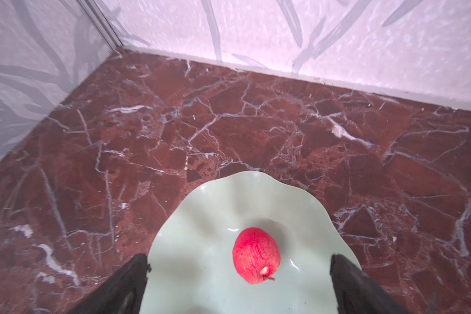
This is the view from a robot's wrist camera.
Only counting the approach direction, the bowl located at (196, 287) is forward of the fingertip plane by 3.2 inches.
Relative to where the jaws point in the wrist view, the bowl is 6.3 inches down.
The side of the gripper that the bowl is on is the left.
